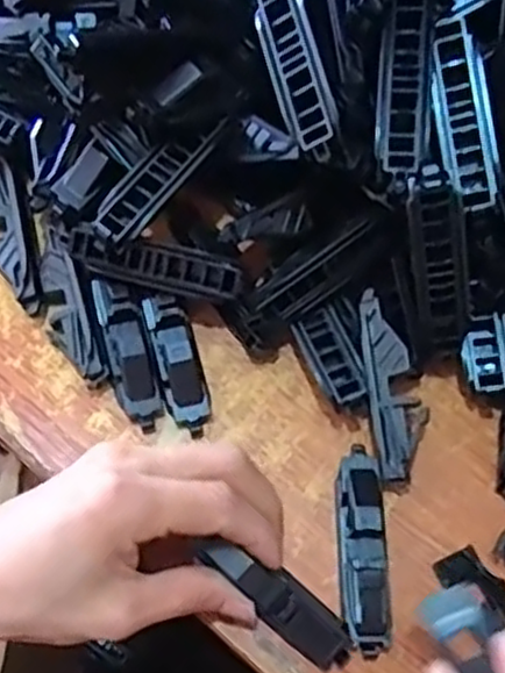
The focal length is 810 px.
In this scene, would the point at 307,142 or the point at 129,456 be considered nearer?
the point at 129,456

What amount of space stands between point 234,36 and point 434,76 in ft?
0.263

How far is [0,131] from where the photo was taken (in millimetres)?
355

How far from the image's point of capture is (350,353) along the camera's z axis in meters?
0.342

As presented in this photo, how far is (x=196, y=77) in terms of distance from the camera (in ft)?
1.071

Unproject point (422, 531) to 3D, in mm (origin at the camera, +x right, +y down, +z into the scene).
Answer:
(71, 82, 336)

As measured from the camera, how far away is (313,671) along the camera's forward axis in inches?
12.20

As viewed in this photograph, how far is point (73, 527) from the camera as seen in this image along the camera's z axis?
0.259m

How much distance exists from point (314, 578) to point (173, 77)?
20.8cm

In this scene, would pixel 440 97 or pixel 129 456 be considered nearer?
pixel 129 456

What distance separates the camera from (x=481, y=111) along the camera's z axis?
328 millimetres

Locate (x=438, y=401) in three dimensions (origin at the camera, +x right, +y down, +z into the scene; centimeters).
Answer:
(8.0, 2.9, 35.9)

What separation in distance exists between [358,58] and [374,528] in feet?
0.595

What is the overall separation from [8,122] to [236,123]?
10.1 centimetres

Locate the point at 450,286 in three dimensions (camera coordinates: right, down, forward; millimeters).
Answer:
(77, -19, 327)

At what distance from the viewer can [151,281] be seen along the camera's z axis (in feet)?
1.121

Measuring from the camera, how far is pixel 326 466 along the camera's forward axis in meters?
0.345

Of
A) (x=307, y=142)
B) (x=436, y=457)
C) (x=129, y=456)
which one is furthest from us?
(x=436, y=457)

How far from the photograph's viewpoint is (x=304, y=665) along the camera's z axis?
310 millimetres

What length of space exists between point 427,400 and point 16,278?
187mm

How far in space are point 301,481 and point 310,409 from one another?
3.2 centimetres

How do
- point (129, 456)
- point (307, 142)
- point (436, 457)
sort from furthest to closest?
point (436, 457)
point (307, 142)
point (129, 456)

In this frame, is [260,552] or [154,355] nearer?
[260,552]
